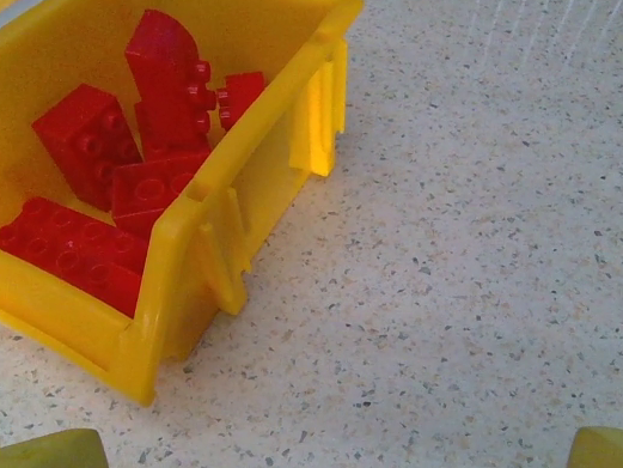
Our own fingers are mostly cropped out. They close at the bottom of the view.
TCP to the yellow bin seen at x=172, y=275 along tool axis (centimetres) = 6
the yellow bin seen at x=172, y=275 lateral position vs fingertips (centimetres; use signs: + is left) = 5
